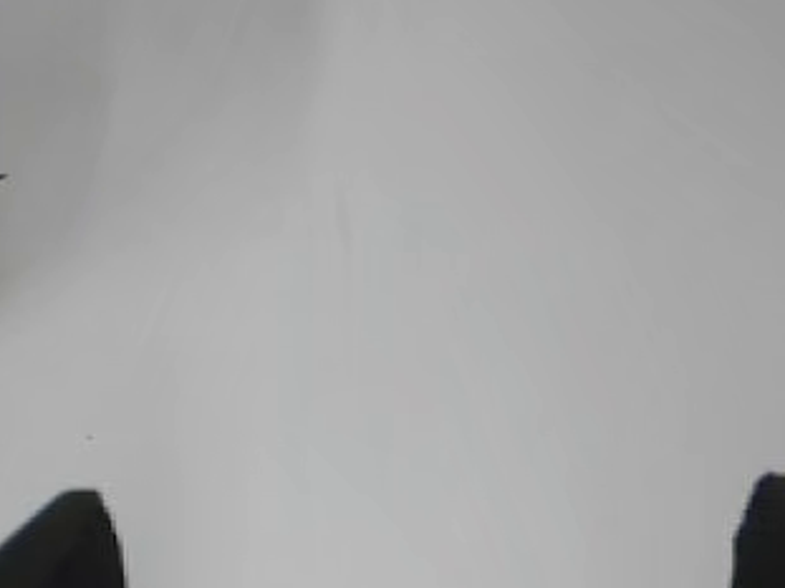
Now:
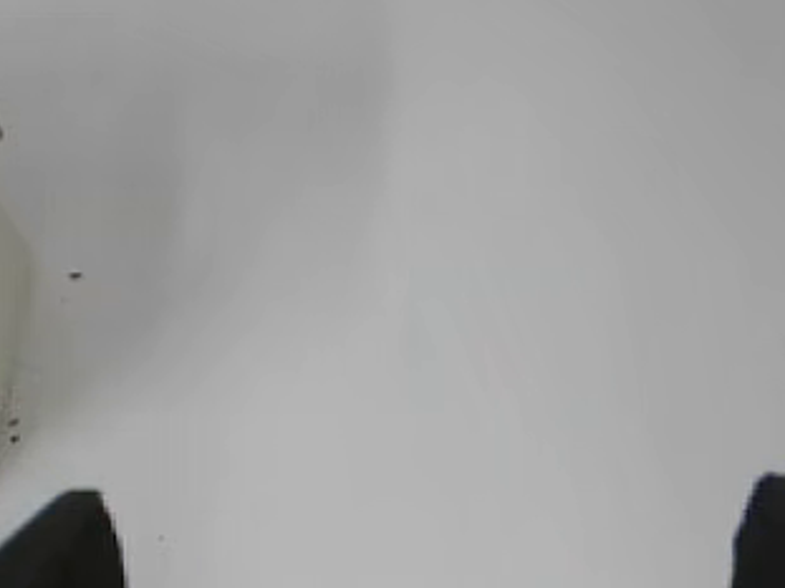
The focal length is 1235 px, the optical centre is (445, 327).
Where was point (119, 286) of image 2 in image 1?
[45, 186]
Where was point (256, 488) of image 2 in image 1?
[179, 375]
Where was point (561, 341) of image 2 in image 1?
[483, 240]
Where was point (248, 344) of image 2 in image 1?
[173, 241]
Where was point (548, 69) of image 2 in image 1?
out of view
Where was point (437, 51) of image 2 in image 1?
out of view
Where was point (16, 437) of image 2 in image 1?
out of view
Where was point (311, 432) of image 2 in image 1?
[235, 324]
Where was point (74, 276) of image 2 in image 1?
out of view
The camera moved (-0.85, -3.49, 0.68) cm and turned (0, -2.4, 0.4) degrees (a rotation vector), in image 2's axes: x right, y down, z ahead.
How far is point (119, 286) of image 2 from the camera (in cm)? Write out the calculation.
In image 1: (45, 186)
Lens distortion: small
Without the rotation = (45, 186) rotated by (0, 2.4, -0.4) degrees = (100, 190)
Parallax in y = 190 - 286 = -96 px
Pixels from centre = 190 - 327 = -137 px
Depth = (focal length × move down - pixels from centre × move ahead) / parallax = (1235 × (-3.49) - (-137) × 0.68) / (-96) = (-4310.15 - (-93.16)) / (-96) = -4216.99 / (-96) = 43.9 cm
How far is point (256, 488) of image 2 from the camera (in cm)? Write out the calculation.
In image 1: (179, 375)
Lens distortion: small
Without the rotation = (179, 375) rotated by (0, 2.4, -0.4) degrees = (233, 376)
Parallax in y = 376 - 488 = -112 px
Pixels from centre = 376 - 327 = 49 px
Depth = (focal length × move down - pixels from centre × move ahead) / parallax = (1235 × (-3.49) - 49 × 0.68) / (-112) = (-4310.15 - 33.32) / (-112) = -4343.47 / (-112) = 38.8 cm
